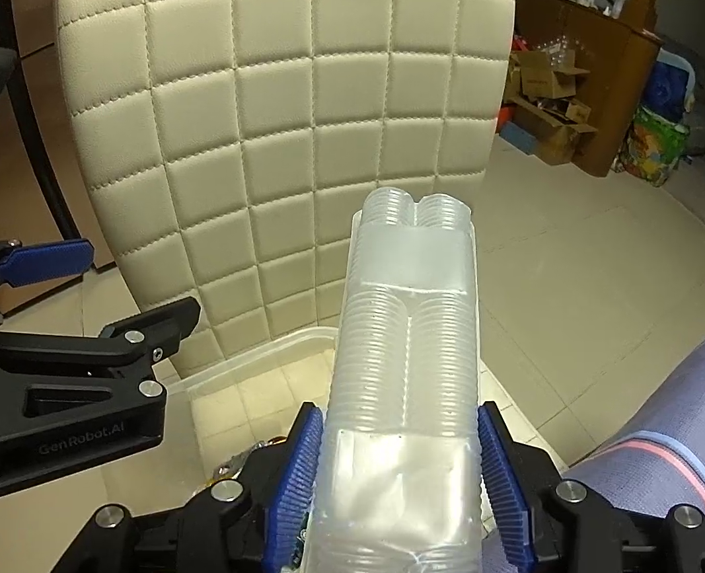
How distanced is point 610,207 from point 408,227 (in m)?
1.991

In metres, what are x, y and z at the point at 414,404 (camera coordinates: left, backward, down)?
(-0.017, -0.108, 0.032)

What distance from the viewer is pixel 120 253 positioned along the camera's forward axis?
30.4cm

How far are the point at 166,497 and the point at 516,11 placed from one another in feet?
8.382

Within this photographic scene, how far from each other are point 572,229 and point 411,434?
170.6 centimetres

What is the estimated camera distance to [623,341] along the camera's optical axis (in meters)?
1.146

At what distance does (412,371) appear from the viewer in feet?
0.373

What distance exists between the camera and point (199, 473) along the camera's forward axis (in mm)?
414

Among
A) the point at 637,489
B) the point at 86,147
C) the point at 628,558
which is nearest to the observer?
the point at 628,558

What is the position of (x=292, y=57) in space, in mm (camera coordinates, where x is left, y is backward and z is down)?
(50, -278, -177)

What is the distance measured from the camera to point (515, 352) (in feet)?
3.639

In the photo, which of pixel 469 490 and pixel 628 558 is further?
pixel 469 490

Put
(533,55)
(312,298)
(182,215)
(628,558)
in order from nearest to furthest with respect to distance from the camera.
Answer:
(628,558), (182,215), (312,298), (533,55)

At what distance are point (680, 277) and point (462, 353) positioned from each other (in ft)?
6.268

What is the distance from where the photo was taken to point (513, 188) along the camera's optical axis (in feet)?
5.547

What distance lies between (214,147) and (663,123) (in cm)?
246.0

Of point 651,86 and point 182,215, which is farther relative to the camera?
point 651,86

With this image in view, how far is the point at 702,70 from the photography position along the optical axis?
2.803 m

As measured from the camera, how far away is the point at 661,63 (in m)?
1.600

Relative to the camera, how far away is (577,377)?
105.3 cm

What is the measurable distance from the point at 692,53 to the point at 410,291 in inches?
200.85

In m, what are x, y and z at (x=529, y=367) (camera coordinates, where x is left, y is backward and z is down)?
(-0.507, -1.076, 0.229)

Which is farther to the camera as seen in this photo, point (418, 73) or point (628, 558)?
point (418, 73)
